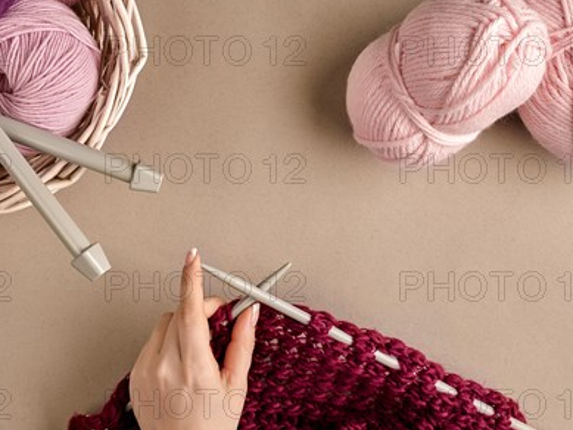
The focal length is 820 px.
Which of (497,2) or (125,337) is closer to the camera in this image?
(497,2)

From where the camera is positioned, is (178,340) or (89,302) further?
(89,302)

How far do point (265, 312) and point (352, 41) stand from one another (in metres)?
0.35

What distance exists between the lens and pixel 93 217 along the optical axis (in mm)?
1007

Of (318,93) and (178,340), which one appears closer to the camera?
(178,340)

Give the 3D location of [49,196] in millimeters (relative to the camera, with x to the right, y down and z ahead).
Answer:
(-233, -18, 796)

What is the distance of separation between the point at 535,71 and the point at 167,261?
1.58 ft

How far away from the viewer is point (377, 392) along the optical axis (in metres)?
0.93

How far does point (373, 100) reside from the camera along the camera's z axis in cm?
90

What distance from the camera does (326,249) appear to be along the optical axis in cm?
102

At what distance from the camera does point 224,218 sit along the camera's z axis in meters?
1.02

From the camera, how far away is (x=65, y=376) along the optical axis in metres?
1.01

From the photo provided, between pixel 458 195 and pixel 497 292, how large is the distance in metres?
0.13

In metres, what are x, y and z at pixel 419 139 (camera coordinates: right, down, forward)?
(0.14, -0.08, 0.90)

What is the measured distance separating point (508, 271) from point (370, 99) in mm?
300

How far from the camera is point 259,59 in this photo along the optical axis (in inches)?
39.9

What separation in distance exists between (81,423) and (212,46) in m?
0.48

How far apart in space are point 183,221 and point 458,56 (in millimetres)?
388

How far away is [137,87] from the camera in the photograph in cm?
101

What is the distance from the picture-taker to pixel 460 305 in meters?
1.03

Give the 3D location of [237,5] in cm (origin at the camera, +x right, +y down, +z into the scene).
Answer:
(-6, -26, 101)
